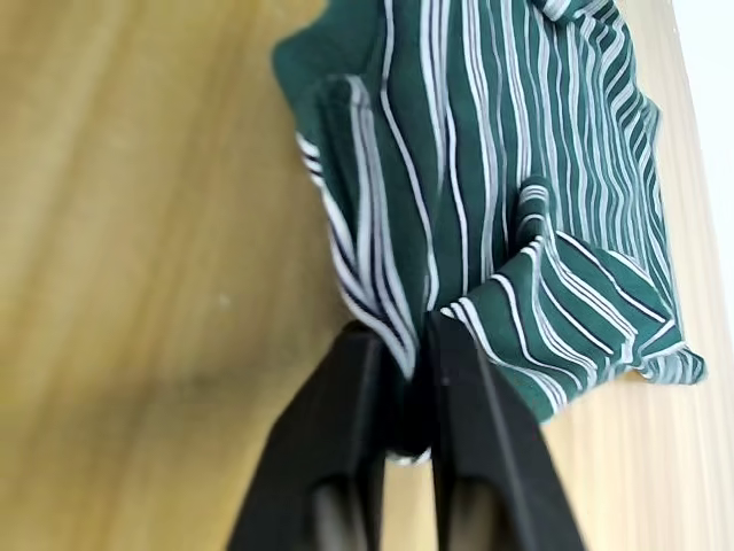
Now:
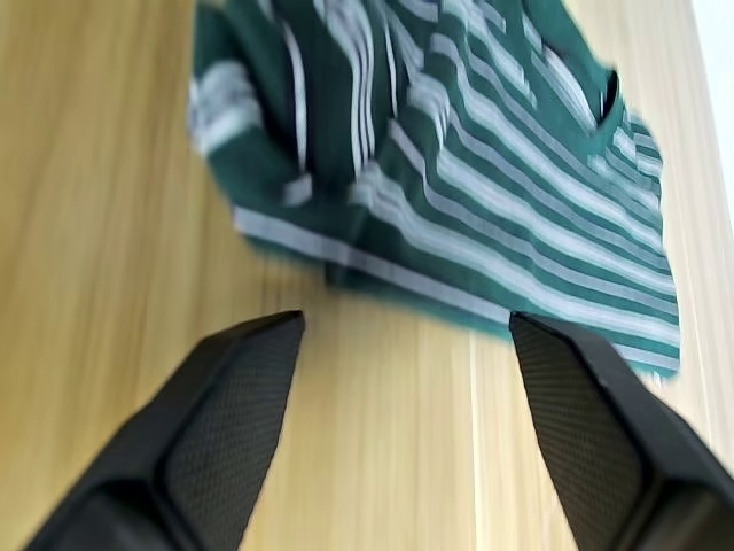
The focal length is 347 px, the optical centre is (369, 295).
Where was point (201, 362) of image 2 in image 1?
on the gripper
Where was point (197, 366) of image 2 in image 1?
on the gripper
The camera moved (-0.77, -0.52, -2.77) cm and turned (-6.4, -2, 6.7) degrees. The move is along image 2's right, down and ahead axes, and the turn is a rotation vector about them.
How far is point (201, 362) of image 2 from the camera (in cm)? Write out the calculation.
Same point in image 1: it moves with the camera, so can't triangulate
Estimated depth ≈ 6.5 cm
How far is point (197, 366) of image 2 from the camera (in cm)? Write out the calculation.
Same point in image 1: it moves with the camera, so can't triangulate
Estimated depth ≈ 6.5 cm
